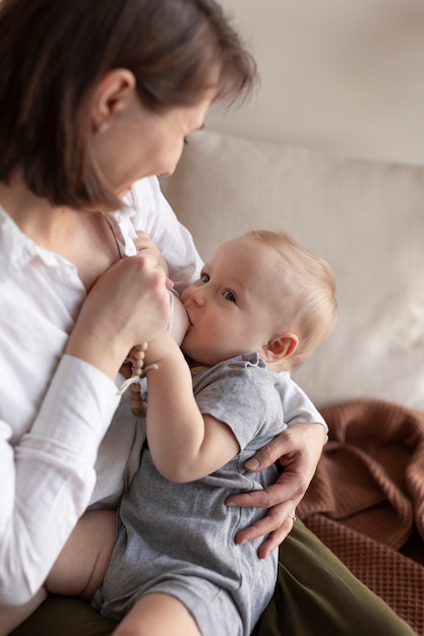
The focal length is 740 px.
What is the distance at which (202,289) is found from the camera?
1.24m

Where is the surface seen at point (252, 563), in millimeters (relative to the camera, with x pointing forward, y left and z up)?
(1104, -61, -369)

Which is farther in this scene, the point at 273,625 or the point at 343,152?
the point at 343,152

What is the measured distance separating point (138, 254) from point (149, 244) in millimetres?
137

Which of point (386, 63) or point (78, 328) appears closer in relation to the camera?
point (78, 328)

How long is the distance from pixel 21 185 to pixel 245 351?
0.49 metres

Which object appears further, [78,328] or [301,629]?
[301,629]

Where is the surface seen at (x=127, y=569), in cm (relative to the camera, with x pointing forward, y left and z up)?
(104, 12, -36)

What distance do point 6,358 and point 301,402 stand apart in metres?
0.57

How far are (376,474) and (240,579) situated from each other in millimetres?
763

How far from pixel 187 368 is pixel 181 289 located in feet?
1.07

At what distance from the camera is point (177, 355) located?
1.03 meters

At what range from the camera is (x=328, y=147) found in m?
2.12

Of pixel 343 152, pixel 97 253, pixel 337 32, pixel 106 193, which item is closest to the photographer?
pixel 106 193

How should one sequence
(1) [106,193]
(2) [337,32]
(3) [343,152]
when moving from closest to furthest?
(1) [106,193], (2) [337,32], (3) [343,152]

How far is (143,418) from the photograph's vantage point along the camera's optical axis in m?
1.11

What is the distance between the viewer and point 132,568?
3.42 feet

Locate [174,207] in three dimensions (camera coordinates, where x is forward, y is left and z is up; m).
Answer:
(1.89, 0.10, 0.28)

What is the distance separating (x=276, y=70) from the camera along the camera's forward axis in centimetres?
189

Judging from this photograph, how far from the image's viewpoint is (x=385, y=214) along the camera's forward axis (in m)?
1.91

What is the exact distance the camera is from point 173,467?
3.32ft

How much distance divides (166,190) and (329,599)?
44.7 inches

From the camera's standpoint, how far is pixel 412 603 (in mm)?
1435
